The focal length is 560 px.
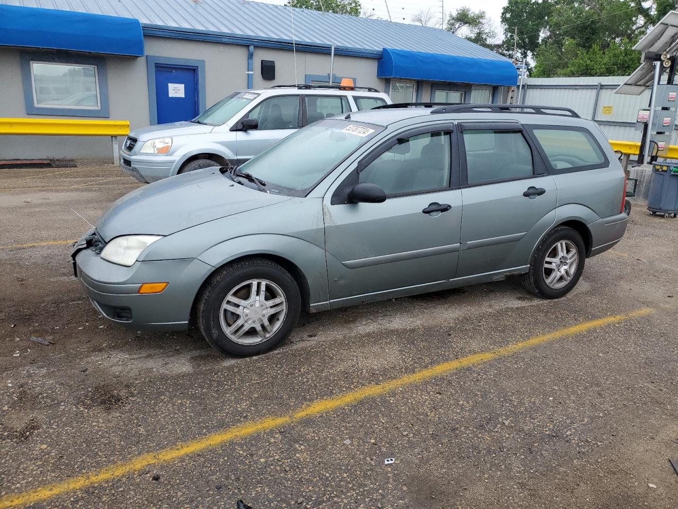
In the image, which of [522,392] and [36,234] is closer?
[522,392]

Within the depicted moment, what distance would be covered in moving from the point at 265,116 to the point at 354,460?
685 centimetres

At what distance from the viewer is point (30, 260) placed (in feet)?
19.5

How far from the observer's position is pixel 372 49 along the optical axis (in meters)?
16.9

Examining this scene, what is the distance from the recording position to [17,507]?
2564mm

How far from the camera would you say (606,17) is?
4056 cm

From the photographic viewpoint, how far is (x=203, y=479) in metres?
2.81

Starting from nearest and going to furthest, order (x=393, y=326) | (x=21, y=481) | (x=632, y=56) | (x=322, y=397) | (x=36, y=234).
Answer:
(x=21, y=481), (x=322, y=397), (x=393, y=326), (x=36, y=234), (x=632, y=56)

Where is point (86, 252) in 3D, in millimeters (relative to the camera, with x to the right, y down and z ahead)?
(-1833, -17, 4070)

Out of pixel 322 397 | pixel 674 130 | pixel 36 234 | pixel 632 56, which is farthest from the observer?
pixel 632 56

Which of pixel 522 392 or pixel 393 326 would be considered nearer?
pixel 522 392

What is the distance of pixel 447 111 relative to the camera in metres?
4.79

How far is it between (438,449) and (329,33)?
637 inches

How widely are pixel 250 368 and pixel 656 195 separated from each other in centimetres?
857

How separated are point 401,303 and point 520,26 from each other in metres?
56.9

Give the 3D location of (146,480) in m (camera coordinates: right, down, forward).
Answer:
(-0.95, 1.12, 2.78)

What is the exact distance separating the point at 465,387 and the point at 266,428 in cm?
138

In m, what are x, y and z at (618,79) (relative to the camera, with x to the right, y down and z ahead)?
(9.69, -6.06, 19.44)

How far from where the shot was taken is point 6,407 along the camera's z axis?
10.8 ft

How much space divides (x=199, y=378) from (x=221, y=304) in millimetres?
508

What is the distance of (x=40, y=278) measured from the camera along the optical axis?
17.7ft

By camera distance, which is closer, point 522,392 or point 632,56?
point 522,392

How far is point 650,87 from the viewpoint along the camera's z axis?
1249 cm
